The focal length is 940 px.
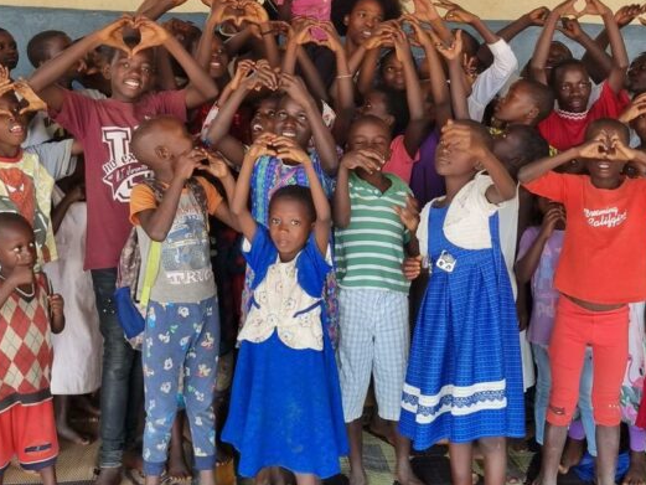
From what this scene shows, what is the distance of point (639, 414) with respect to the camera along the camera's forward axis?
326cm

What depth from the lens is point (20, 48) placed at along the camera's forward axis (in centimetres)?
505

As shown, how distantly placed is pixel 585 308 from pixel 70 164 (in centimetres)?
185

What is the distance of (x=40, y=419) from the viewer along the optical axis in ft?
9.91

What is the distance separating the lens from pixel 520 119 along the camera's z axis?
10.6ft

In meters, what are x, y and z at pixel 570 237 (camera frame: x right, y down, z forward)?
(0.79, -0.02, 3.01)

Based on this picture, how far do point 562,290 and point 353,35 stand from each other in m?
1.32

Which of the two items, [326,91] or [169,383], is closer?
[169,383]

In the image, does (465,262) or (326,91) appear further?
(326,91)

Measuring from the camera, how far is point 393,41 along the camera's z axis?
3.31 meters

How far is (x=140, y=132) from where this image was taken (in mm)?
2878

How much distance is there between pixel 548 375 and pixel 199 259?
133 cm

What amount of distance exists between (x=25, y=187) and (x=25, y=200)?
0.04 metres

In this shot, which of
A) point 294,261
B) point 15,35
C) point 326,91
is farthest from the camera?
point 15,35

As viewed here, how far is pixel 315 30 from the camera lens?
3.28 metres

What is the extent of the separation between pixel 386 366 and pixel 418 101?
94cm

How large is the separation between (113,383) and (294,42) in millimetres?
1312

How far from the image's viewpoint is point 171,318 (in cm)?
292

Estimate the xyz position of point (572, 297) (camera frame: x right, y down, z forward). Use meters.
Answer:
(0.79, 0.17, 3.01)

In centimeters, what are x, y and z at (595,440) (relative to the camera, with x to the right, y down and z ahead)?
(90, 65, 317)

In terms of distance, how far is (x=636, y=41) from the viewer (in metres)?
5.43

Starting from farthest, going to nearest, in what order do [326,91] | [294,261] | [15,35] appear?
[15,35] → [326,91] → [294,261]

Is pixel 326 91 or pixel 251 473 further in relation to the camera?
pixel 326 91
